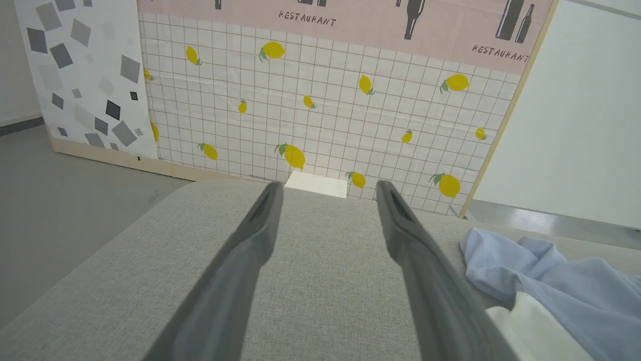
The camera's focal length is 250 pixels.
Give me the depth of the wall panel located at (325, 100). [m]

0.838 m

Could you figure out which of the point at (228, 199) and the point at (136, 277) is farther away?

the point at (228, 199)

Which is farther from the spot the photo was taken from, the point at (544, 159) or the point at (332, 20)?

the point at (544, 159)

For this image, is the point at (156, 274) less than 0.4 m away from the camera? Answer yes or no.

yes

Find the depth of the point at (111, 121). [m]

0.977 m

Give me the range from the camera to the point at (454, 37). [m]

0.715 m

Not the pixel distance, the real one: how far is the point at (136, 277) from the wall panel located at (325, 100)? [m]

0.721 m

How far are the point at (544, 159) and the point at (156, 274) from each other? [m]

1.351 m

